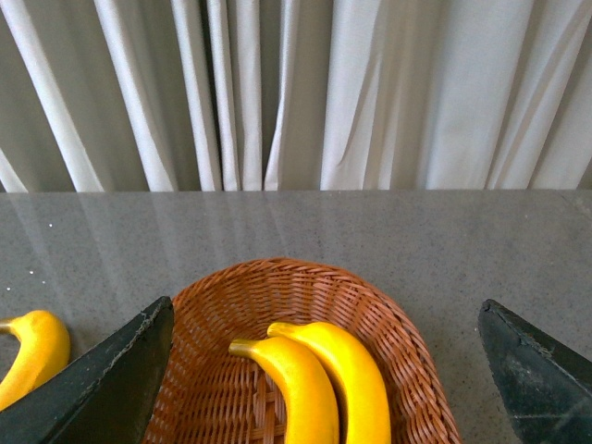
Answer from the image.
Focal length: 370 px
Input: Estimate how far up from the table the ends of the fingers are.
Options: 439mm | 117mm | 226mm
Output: 226mm
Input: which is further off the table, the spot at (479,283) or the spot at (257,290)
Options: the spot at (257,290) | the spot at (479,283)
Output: the spot at (257,290)
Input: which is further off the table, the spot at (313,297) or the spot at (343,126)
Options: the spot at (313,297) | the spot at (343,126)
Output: the spot at (343,126)
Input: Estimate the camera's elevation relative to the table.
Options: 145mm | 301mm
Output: 301mm
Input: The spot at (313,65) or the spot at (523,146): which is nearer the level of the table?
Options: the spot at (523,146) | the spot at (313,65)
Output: the spot at (523,146)
